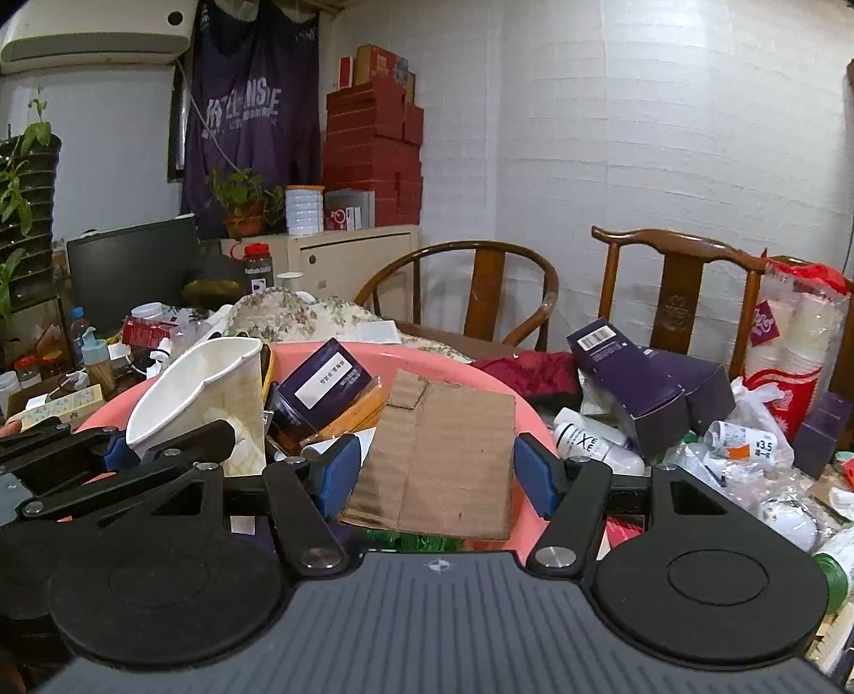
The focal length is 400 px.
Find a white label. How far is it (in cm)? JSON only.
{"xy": [309, 394], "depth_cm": 26.5}
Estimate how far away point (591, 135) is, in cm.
117.2
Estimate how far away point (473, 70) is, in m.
1.32
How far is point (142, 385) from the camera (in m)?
0.29
